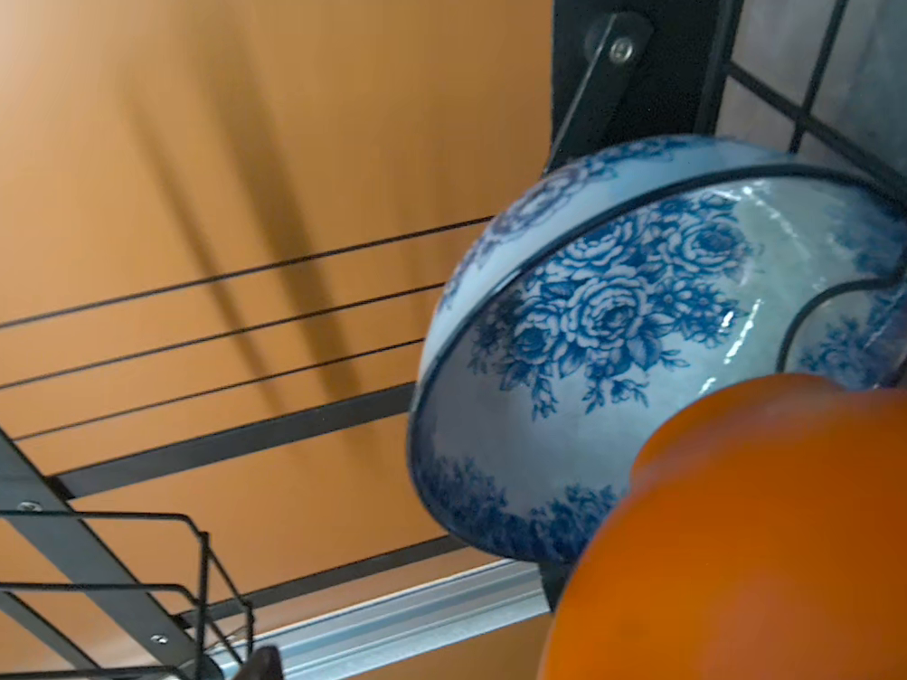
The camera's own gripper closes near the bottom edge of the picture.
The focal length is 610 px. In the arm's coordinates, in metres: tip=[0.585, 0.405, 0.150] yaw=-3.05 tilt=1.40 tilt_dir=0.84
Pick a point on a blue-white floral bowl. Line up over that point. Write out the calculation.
Blue-white floral bowl: at (654, 283)
Spot straight below the gripper: (546, 647)
Error right in the image ≈ -0.071 m, after correcting for the viewing angle (in raw pixels, the point is right of the landing spot)
Error up in the image ≈ -0.050 m, after correcting for the viewing angle (in raw pixels, the point is above the landing spot)
Image right, in the arm's axes = (cos(yaw), sin(yaw)) = (cos(-3.05), sin(-3.05)) = (-0.996, -0.091)
Image up, in the arm's axes = (-sin(yaw), cos(yaw)) = (0.091, -0.996)
Move = error right × image right + error up × image up = -0.071 × (-0.996, -0.091) + (-0.050) × (0.091, -0.996) = (0.066, 0.056) m
Target = tip + move = (0.585, 0.405) + (0.066, 0.056) = (0.651, 0.461) m
Distance to move = √(0.066² + 0.056²) = 0.087 m
Already lined up (within 0.02 m)? 0.087 ≥ 0.02, so no
